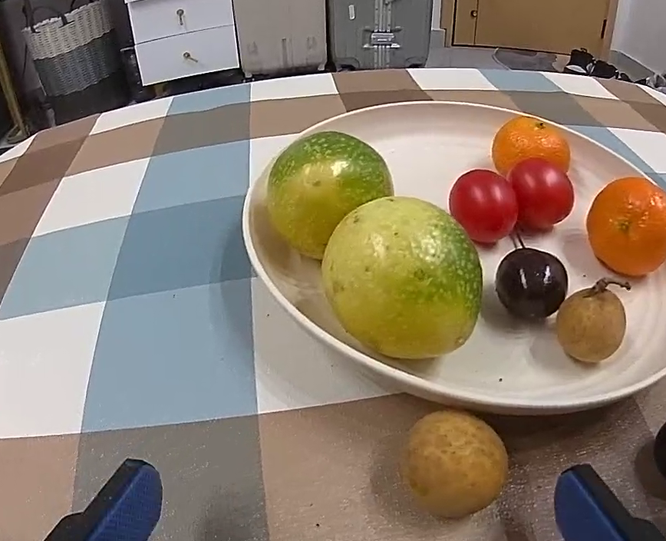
**Question:** Point (631, 342) from point (196, 21), distance (cm)? A rough figure will do.
**Answer:** ~185 cm

**Question:** How far back from the lens is point (188, 23) (cm)? A rough figure will do.
**Answer:** ~158 cm

**Question:** How much depth separates point (631, 342) from point (196, 21) (cm)? A rough figure will do.
**Answer:** ~142 cm

**Question:** depth from camera for point (573, 260)
I need it in cm. A rough figure will do.
**Answer:** ~22 cm

**Question:** Point (654, 98) is how far from the camera (cm)? A rough figure will do.
**Answer:** ~44 cm

**Question:** distance from camera to point (264, 266) (cm)? A rough figure will do.
**Answer:** ~19 cm

